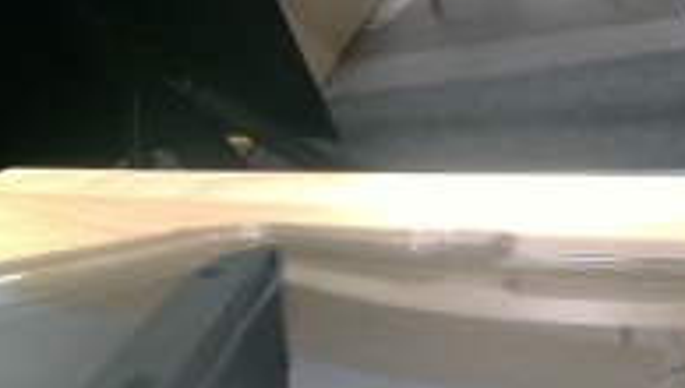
**How far away does pixel column 217, row 75 sit from the point where this was shot? Tell me briefly.**
I'd estimate 4.7 feet.

**how far apart pixel column 665, row 202 and pixel column 432, row 54
Tell me briefly.**
Approximately 5.0 feet.

**How far away does pixel column 104, row 128 sit from the point where this was shot? Tell me briefly.**
The camera is 4.8 feet from pixel column 104, row 128.

**From the camera's point of view, is pixel column 340, row 164 or pixel column 347, row 29 farther away? Tell me briefly.**
I'd go with pixel column 347, row 29.

**Along the viewing direction, how far away is pixel column 277, row 89? Tell me briefly.**
4.6 feet from the camera.

**In this picture, how far from the camera is pixel column 432, row 54? Tell me briefly.**
That's 5.7 feet.

**How far back from the lens is pixel column 665, row 202? Tell me briefly.**
I'd estimate 0.8 feet.

